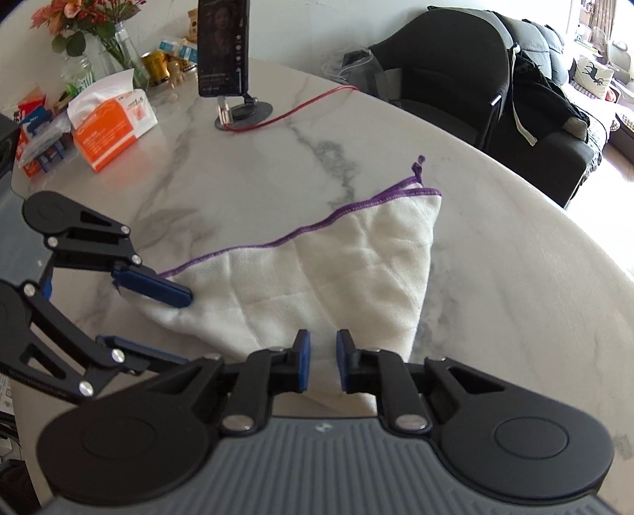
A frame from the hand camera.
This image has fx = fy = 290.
distance from camera to the orange tissue pack @ x=113, y=127 (millimeters) = 323
the stand @ x=245, y=116-the point at x=194, y=243 closer to camera = point at x=194, y=243
depth reading for the point at x=457, y=256 (millimeters) = 211
range to the point at x=553, y=367 (millimeters) = 153
measured depth of the point at x=151, y=365 (millimeters) = 141
the point at x=254, y=94 distance from lens (millimeters) = 406
the point at x=161, y=164 range from camera (millimeters) = 320
depth at the point at x=264, y=265 (millimeters) = 199
